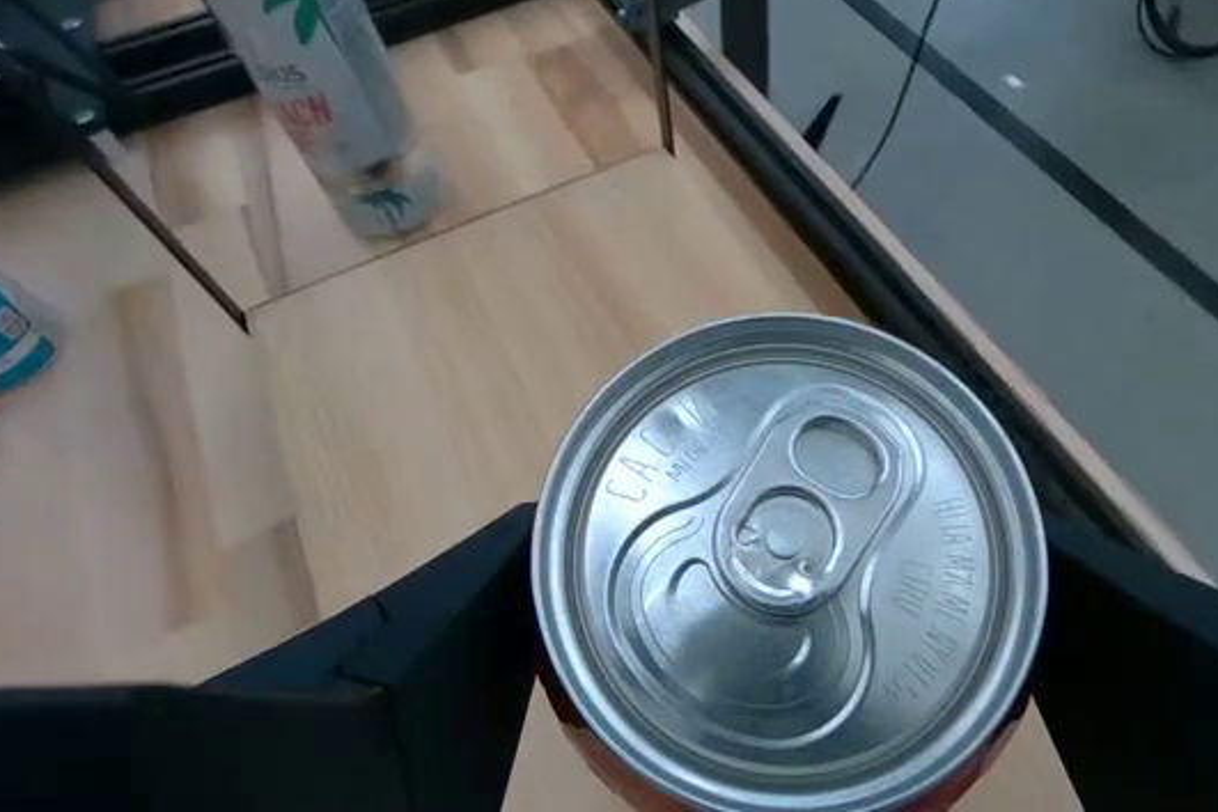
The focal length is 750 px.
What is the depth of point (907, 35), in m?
1.908
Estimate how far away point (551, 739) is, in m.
0.215
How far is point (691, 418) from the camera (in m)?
0.085
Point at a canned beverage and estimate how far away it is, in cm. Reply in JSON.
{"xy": [792, 574], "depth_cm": 7.5}
